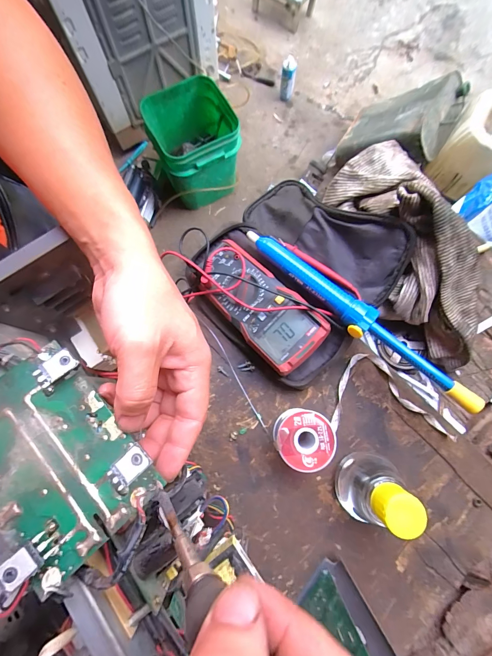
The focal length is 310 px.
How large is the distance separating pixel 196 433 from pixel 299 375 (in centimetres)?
21.9

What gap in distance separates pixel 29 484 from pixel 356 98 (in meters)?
2.025

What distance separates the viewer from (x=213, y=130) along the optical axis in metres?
1.274

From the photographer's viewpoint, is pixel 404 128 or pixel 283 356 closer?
pixel 283 356

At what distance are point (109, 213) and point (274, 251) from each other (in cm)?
22.9

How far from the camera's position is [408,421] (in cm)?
39.6

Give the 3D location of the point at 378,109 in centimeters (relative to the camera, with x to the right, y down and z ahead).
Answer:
(53.7, -88.7, 125.1)

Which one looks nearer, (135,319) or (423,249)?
(135,319)

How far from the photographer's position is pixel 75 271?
27.8cm

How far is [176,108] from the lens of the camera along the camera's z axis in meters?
1.221

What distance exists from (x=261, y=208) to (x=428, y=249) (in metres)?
0.237

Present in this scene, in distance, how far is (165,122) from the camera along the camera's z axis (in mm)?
1255

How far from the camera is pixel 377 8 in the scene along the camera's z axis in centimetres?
167.5

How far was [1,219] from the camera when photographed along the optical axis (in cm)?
35.7

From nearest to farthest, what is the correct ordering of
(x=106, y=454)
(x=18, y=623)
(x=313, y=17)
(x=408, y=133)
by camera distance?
(x=106, y=454)
(x=18, y=623)
(x=408, y=133)
(x=313, y=17)

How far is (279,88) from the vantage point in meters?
1.439

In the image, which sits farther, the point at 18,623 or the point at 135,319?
the point at 18,623

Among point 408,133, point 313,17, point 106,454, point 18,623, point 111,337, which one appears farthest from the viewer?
point 313,17

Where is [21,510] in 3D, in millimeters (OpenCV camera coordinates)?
(-133, 108, 182)

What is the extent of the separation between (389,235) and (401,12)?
2.139 metres

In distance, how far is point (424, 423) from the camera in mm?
393

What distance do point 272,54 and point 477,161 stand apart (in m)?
1.236

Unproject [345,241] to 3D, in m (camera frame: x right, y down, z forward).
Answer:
(0.131, -0.114, 0.404)
